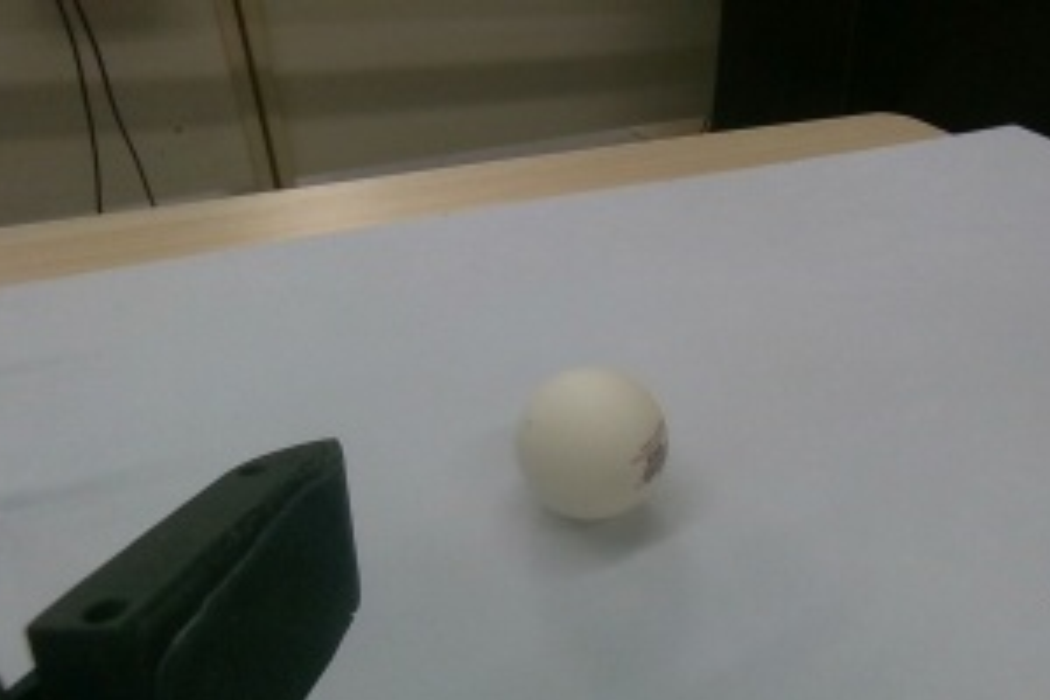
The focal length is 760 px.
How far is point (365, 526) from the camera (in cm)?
19.7
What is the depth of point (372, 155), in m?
1.413
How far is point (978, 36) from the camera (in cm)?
102.4
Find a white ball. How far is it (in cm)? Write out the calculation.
Pixel: (589, 432)
Opposite edges: (556, 512), (624, 377)
Size in pixels = √((624 − 556)² + (512 − 377)²) = 151 px
True size ≈ 3.8 cm
Distance from the camera = focal length × true size ÷ size in pixels = 760 × 3.8 ÷ 151 = 19.1 cm
